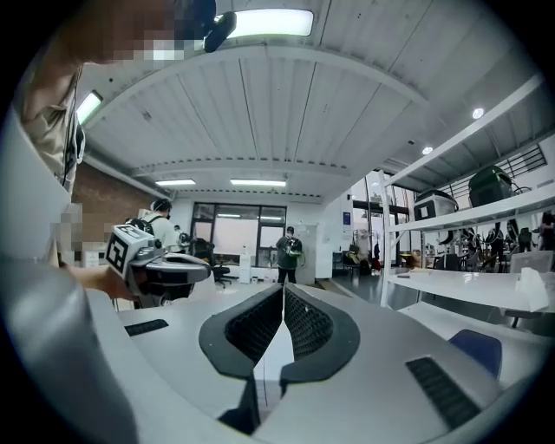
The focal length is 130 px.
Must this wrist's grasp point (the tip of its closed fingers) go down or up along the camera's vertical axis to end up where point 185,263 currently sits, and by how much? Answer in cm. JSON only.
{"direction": "down", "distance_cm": 2.9}

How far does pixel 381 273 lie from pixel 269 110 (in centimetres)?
562.9

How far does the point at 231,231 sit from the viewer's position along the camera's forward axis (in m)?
4.523

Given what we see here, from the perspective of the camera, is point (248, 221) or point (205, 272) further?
point (248, 221)

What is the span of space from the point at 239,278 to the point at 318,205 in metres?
3.553

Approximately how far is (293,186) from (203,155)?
2.459 meters

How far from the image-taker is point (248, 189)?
4.208 metres

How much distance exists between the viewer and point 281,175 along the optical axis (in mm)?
3184

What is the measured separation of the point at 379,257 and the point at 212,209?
6511mm

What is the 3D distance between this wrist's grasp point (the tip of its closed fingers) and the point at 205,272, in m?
0.160

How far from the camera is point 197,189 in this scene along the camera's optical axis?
422.1cm

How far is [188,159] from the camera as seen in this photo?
244.4 centimetres

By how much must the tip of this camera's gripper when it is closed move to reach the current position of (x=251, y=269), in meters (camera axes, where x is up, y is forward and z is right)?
(-1.438, 3.866, -1.018)

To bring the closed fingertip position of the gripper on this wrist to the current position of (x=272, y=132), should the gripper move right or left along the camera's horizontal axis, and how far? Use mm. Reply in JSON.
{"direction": "left", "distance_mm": 160}

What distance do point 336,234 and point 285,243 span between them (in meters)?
2.153

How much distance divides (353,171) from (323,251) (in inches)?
92.09

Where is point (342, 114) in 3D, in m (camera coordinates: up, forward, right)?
(1.413, 1.346, 0.775)

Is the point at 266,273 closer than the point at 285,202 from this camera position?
Yes

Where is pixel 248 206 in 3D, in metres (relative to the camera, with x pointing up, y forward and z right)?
(0.559, 4.670, -1.270)

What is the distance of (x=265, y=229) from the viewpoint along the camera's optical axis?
4580 mm

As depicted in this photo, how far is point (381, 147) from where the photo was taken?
1.639 m

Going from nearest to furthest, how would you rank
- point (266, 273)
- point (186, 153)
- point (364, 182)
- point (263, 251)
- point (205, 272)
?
point (205, 272)
point (186, 153)
point (266, 273)
point (263, 251)
point (364, 182)

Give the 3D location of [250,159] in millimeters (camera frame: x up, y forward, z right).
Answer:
(1304, 2525, -687)

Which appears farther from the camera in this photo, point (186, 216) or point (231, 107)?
point (186, 216)

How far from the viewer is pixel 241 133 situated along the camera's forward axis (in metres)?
1.815

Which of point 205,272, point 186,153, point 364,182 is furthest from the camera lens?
point 364,182

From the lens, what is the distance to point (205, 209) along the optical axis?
458.6cm
